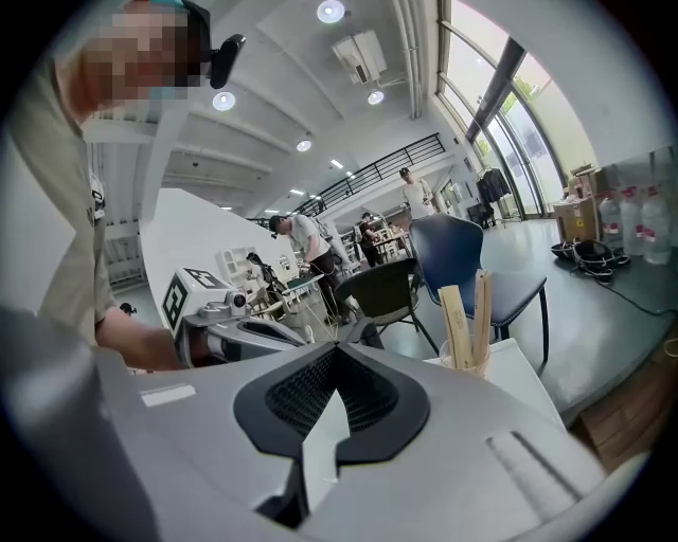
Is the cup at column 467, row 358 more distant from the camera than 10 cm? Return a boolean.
True
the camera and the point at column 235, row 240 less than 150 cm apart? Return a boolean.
False
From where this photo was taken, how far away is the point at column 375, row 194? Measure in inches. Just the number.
206.1
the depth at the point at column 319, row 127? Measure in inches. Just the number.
184.7
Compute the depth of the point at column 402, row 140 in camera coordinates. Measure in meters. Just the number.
4.559
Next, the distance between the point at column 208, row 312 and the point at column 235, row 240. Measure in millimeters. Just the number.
4268
